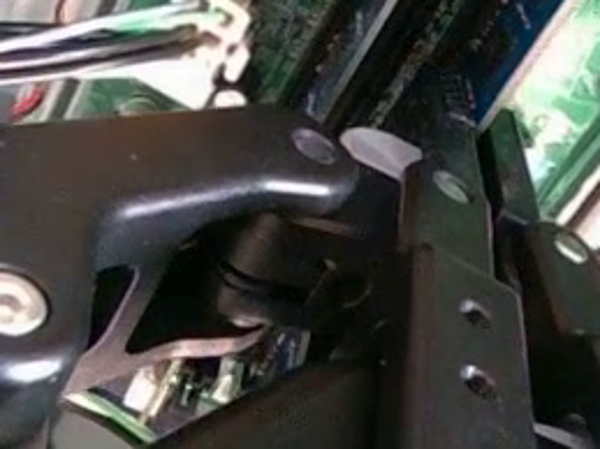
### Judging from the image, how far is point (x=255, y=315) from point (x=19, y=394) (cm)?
4.6

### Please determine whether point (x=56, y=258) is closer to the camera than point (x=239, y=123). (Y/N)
Y

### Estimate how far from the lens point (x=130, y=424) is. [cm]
21.0

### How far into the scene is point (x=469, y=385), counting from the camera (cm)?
8.8

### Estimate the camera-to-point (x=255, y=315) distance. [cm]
11.6

